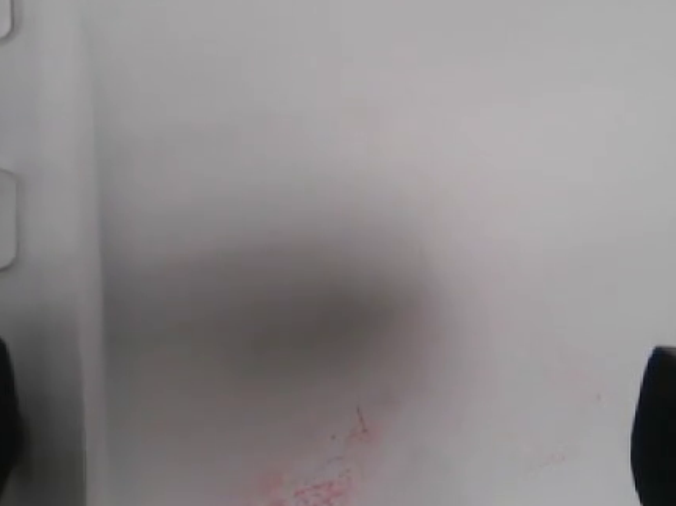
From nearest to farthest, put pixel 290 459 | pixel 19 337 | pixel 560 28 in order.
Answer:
pixel 19 337 → pixel 290 459 → pixel 560 28

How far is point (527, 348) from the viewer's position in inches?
6.31

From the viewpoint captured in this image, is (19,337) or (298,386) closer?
(19,337)

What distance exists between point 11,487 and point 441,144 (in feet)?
0.34

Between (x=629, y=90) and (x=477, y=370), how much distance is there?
0.07m

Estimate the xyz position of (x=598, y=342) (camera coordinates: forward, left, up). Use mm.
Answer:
(163, -54, -18)

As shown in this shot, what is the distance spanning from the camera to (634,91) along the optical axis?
0.564 ft

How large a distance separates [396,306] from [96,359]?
5.9cm

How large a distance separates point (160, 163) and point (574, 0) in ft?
0.32

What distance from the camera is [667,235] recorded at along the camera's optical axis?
169 millimetres

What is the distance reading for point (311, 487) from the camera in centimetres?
15.0

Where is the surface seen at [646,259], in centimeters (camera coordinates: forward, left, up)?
(16.7, -6.5, -0.1)

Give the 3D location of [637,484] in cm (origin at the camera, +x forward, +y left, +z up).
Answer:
(12.4, -4.7, -3.6)

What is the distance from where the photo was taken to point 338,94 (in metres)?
0.16

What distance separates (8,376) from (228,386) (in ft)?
0.14

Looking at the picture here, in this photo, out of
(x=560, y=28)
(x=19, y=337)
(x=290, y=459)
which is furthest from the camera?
(x=560, y=28)

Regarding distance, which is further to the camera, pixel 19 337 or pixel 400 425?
pixel 400 425

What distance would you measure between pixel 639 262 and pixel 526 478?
0.05 m

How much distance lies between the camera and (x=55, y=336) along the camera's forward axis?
0.402 ft

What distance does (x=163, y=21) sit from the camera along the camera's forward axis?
0.516 ft

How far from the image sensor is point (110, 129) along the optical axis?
0.15m

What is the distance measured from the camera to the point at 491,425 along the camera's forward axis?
0.16 meters
